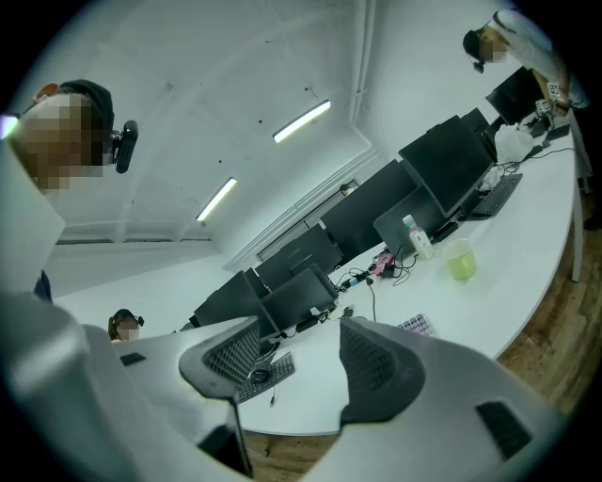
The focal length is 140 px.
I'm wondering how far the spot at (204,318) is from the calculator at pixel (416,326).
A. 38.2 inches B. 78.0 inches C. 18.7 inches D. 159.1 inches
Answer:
A.
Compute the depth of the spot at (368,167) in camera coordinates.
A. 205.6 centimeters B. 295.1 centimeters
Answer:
B.
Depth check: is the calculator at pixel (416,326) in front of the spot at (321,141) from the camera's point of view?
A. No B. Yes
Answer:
B.
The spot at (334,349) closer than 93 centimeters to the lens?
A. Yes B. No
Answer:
A.
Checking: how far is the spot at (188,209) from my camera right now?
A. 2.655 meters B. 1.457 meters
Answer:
A.
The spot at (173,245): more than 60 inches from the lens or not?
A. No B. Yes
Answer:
B.
